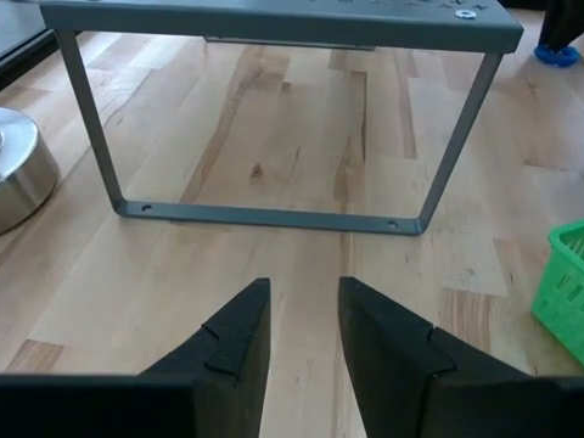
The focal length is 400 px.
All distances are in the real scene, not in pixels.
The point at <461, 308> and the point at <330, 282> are 77 millimetres apart.
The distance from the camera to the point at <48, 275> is 230 millimetres.
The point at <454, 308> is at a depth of 233 millimetres.
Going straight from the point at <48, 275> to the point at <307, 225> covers 166 millimetres.
